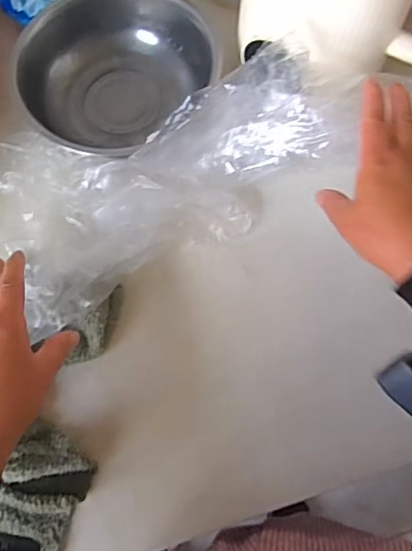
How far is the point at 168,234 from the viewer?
50.3 cm

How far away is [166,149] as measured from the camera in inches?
19.34

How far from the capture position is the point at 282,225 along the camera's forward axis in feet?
1.71

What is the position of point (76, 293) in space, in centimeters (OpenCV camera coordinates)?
(-11.2, 1.4, 47.9)

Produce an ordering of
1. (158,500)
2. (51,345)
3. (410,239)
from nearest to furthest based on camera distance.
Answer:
1. (410,239)
2. (51,345)
3. (158,500)

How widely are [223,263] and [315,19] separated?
222 mm

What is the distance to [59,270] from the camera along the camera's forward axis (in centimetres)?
47.7

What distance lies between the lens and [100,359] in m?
0.49

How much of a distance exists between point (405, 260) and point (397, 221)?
0.03 metres

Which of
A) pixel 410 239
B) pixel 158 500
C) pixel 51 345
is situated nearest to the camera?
pixel 410 239

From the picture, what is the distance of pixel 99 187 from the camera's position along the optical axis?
0.50 metres

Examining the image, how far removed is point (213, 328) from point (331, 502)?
2.652 feet

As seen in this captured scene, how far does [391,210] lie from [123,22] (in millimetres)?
374

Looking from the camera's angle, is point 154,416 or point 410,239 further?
point 154,416

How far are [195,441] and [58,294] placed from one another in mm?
169

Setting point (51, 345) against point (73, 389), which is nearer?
point (51, 345)

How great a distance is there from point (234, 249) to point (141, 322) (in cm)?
10.9

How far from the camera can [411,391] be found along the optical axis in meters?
0.35

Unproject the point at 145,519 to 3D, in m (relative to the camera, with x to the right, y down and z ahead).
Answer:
(-0.050, 0.191, 0.468)

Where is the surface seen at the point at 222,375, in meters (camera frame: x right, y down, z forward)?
(0.013, 0.085, 0.502)

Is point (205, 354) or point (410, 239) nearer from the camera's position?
point (410, 239)

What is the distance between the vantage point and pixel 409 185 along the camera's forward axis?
369 mm

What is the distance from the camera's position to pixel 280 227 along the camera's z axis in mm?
522
